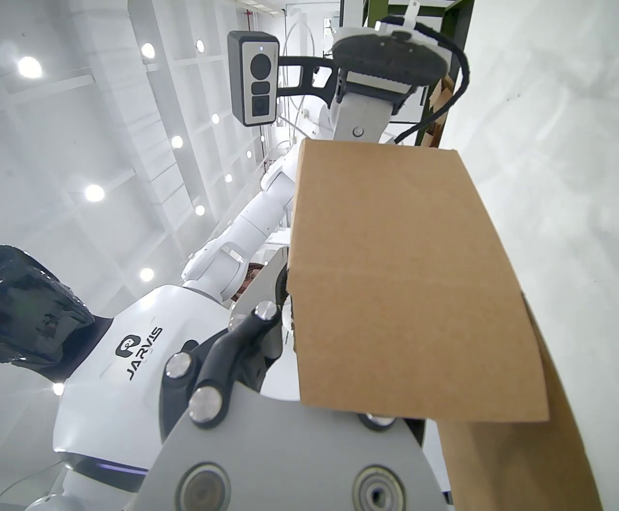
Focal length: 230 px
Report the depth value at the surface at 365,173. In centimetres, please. 10.1 centimetres.
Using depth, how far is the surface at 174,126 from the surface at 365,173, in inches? Around 202.6 inches.
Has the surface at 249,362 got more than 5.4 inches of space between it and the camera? no
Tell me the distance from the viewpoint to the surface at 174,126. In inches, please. Looks like 161.4 inches.
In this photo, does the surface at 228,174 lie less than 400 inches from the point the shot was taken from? yes
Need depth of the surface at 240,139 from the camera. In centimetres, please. Estimated at 573.5 centimetres.
